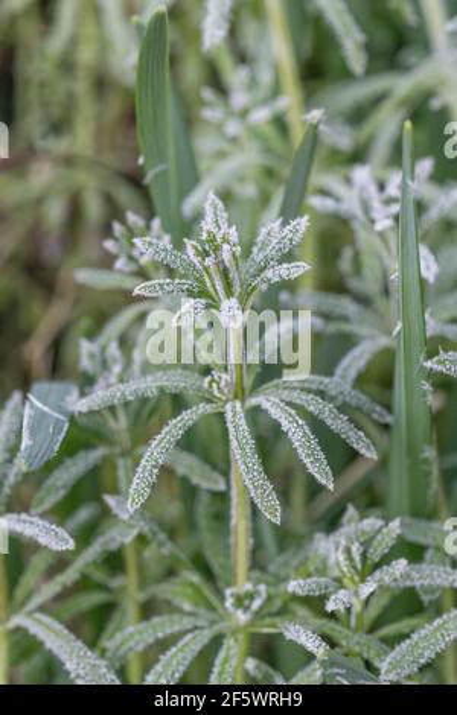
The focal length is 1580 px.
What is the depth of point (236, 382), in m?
0.356
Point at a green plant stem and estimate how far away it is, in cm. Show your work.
Location: (239, 496)
Edge pixels: (236, 329), (242, 682)
Apparent span = √((242 − 236)² + (682 − 329)²) = 353 px
Physical span ≈ 8.1 cm
Depth = focal length × physical span / apparent span = 1580 × 8.1 / 353 = 36.3 cm
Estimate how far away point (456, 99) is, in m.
0.469
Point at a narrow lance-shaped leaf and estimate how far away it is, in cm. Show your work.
Location: (410, 368)
Edge pixels: (407, 122), (410, 514)
Apparent span = √((410 − 407)² + (514 − 122)²) = 392 px
Physical span ≈ 9.3 cm
Depth = focal length × physical span / apparent span = 1580 × 9.3 / 392 = 37.5 cm
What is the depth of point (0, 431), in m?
0.379
